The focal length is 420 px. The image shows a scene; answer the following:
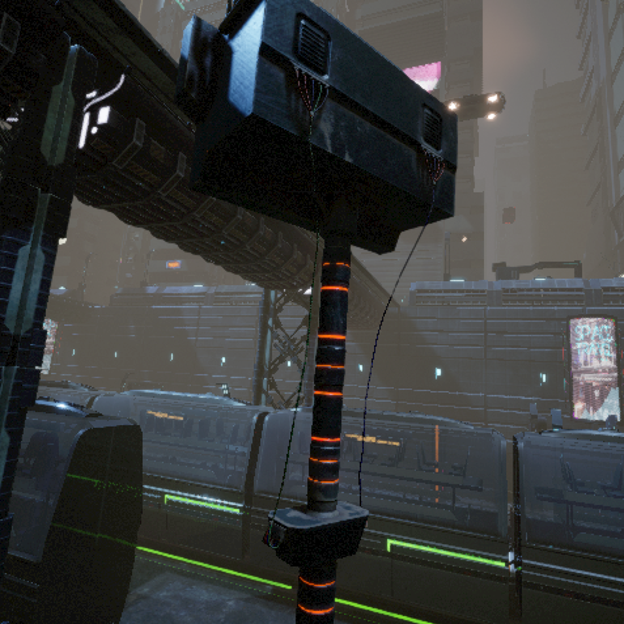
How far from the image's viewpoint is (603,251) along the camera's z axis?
55208mm

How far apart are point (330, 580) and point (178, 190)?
365 inches

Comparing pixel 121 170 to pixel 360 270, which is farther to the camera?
pixel 360 270

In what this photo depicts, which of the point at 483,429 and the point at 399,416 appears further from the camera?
the point at 483,429

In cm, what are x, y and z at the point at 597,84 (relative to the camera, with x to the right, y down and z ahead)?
(4004, -3195, 5722)

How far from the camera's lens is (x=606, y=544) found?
10962 millimetres

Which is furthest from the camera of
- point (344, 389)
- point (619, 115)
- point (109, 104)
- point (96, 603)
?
point (619, 115)

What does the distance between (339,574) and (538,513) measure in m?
14.3

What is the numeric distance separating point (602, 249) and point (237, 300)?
164 feet

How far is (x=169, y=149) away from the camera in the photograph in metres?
9.87

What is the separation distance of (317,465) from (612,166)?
208ft

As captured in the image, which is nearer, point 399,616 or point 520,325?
point 399,616

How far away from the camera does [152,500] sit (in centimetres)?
1599

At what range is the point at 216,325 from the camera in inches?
1460

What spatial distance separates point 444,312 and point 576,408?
33.1 ft

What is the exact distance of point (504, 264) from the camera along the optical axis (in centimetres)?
3243

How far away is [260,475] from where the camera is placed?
14.8 metres

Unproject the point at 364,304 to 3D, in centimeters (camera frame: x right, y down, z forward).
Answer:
(329, -52, 2601)

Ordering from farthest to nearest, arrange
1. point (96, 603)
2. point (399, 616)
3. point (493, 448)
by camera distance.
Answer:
point (493, 448) > point (399, 616) > point (96, 603)

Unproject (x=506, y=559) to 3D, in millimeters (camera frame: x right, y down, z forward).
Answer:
(5325, 6723, 11516)

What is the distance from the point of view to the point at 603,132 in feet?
179

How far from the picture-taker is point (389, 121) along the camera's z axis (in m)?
3.96

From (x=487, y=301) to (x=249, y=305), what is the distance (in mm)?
19560
